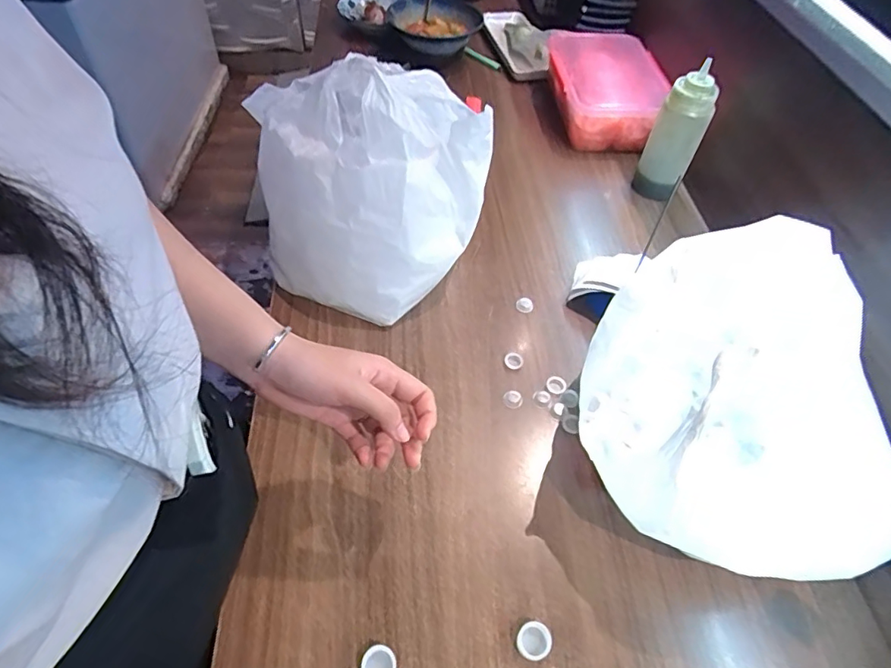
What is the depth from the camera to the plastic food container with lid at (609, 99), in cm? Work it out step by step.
Opposite edges: (550, 85), (671, 85)
Real size across the line of sight ≈ 20.6 cm
Apparent size = 671 - 550 = 121 px
Focal length ≈ 530 px
Distance = focal length · real size / apparent size = 530 · 20.6 / 121 = 90.2 cm
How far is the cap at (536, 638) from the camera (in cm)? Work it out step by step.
Opposite edges: (533, 620), (533, 661)
Real size across the line of sight ≈ 3.3 cm
Apparent size = 661 - 620 = 41 px
Distance = focal length · real size / apparent size = 530 · 3.3 / 41 = 42.7 cm
